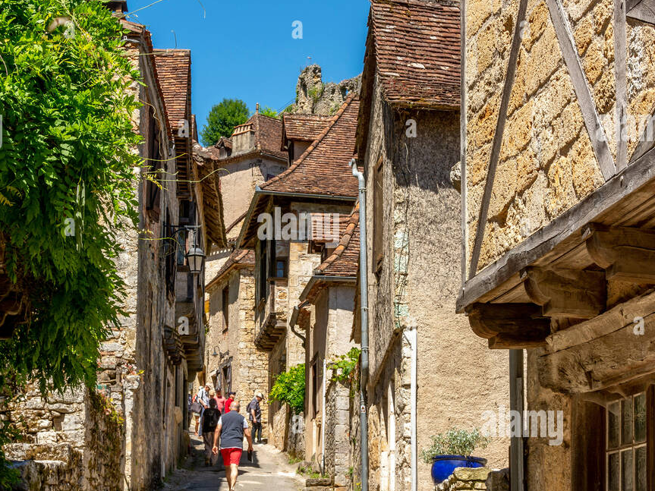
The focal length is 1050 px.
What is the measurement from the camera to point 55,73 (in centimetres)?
519

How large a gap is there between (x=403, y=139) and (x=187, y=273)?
11183 millimetres

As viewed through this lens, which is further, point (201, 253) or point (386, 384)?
point (201, 253)

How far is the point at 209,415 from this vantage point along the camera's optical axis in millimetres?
24215

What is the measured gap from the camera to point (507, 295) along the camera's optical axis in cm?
612

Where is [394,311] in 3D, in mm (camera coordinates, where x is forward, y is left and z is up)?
(12163, -769, -761)

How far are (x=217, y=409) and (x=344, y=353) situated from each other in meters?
5.34

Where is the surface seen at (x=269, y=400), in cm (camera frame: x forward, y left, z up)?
(3077, 171, -453)

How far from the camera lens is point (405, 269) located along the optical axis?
12183 mm

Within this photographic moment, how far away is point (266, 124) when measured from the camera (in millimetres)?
51920

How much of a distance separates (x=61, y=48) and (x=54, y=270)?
6.20 feet

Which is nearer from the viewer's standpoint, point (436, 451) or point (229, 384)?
point (436, 451)

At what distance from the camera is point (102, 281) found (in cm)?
699

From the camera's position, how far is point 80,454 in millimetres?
11021

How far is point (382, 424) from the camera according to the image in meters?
13.3

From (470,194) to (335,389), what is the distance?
11.7 meters

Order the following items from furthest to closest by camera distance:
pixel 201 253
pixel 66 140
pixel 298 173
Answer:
pixel 298 173
pixel 201 253
pixel 66 140

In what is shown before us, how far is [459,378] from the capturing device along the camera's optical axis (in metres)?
11.9

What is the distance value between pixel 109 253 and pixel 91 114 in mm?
1830

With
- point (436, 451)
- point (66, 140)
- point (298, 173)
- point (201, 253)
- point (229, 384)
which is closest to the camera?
point (66, 140)

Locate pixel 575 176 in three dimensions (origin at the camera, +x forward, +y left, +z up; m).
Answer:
(5.23, -1.22, 0.34)

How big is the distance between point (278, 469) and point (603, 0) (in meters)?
18.9

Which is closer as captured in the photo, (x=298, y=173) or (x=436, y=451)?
(x=436, y=451)
